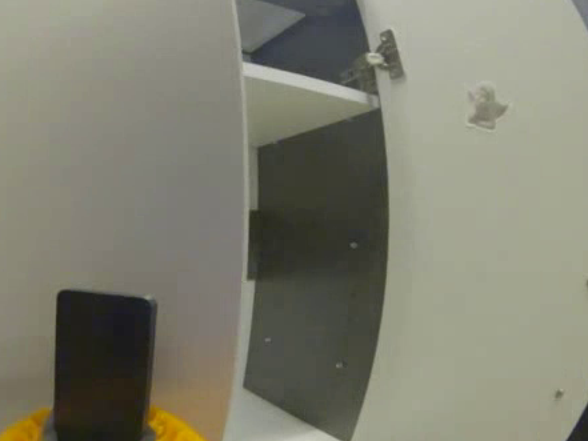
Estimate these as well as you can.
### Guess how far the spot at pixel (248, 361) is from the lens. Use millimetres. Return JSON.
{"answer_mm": 688}

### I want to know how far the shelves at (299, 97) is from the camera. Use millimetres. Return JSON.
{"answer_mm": 436}

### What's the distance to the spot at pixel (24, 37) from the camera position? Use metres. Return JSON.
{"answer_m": 0.16}

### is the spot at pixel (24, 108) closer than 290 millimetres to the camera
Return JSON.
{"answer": true}

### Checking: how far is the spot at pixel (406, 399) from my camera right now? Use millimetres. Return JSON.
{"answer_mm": 424}

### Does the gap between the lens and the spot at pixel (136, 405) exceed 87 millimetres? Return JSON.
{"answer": true}

